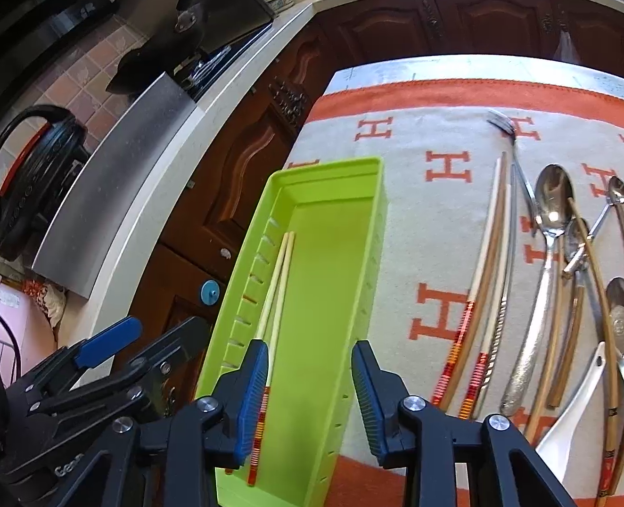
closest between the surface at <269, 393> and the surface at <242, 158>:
surface at <269, 393>
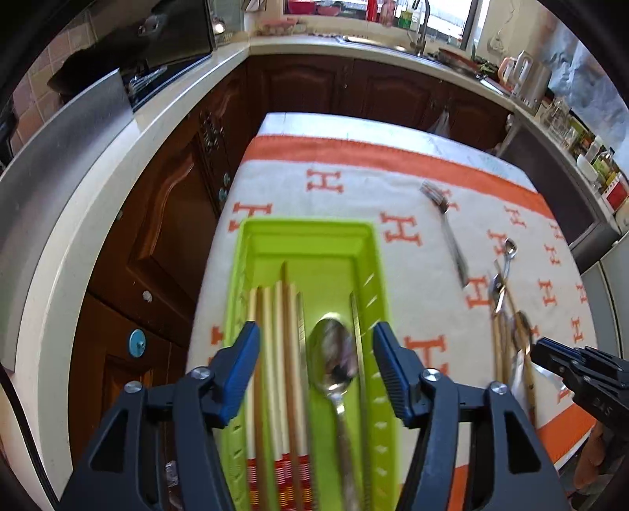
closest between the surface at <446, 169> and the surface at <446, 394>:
surface at <446, 394>
